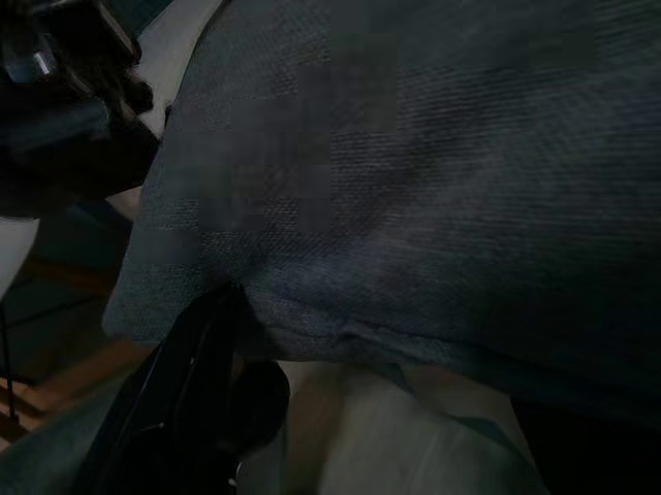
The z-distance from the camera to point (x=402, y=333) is 3.2 in.
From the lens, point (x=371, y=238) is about 2.9 in away.
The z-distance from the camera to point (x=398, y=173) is 2.7 in.
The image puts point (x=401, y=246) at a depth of 2.7 in.
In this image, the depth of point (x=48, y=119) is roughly 4.1 in.
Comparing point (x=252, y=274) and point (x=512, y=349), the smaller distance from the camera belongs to point (x=512, y=349).
